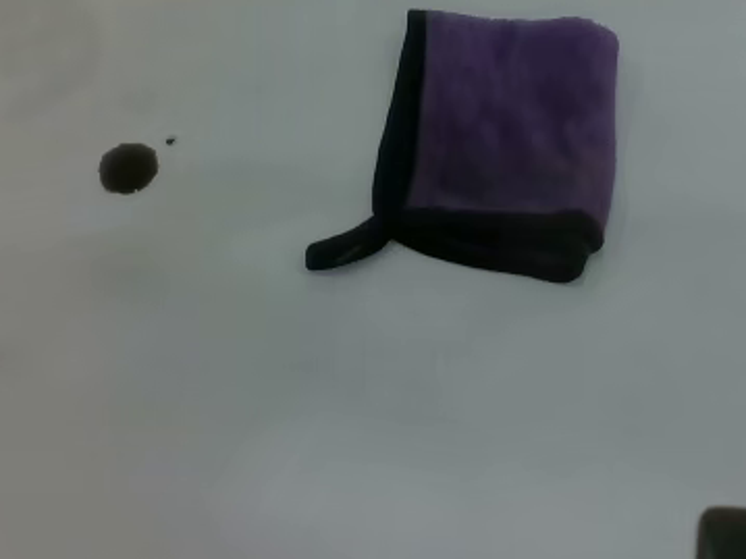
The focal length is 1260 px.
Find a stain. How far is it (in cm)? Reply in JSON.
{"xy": [129, 165], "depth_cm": 57.5}
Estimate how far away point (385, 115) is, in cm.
58.4
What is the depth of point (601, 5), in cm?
61.3
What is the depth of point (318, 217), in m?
0.558
